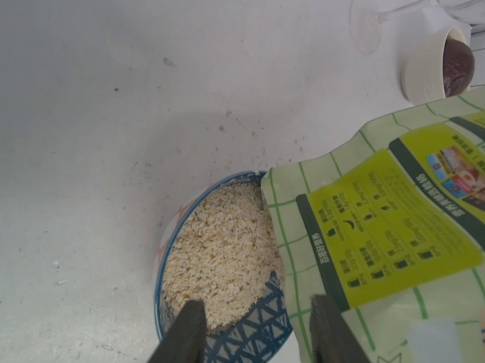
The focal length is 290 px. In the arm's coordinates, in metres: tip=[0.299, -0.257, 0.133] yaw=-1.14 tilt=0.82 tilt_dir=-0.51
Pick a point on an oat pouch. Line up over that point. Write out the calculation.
Oat pouch: at (443, 223)
Spot straight below the gripper: (126, 228)
Offset right in the image ≈ 0.098 m
Offset up in the image ≈ 0.014 m
Image right, in the arm's axes = (cos(yaw), sin(yaw)) = (cos(-1.14), sin(-1.14)) = (0.418, -0.909)
Image up, in the arm's axes = (-sin(yaw), cos(yaw)) = (0.909, 0.418)
Move = offset right × image right + offset up × image up = 0.098 × (0.418, -0.909) + 0.014 × (0.909, 0.418) = (0.054, -0.083) m
New position = tip + move = (0.299, -0.257) + (0.054, -0.083) = (0.353, -0.340) m
Distance to move = √(0.054² + (-0.083)²) = 0.099 m
Lined up before the move (within 0.02 m)? 0.099 ≥ 0.02, so no
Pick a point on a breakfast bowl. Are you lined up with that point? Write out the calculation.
Breakfast bowl: at (248, 342)
Spot straight below the gripper: (126, 228)
Offset right in the image ≈ 0.064 m
Offset up in the image ≈ -0.074 m
Image right, in the arm's axes = (cos(yaw), sin(yaw)) = (cos(-1.14), sin(-1.14)) = (0.418, -0.909)
Image up, in the arm's axes = (-sin(yaw), cos(yaw)) = (0.909, 0.418)
Move = offset right × image right + offset up × image up = 0.064 × (0.418, -0.909) + (-0.074) × (0.909, 0.418) = (-0.041, -0.089) m
New position = tip + move = (0.299, -0.257) + (-0.041, -0.089) = (0.258, -0.346) m
Distance to move = √((-0.041)² + (-0.089)²) = 0.098 m
Lined up (within 0.02 m)? 0.098 ≥ 0.02, so no
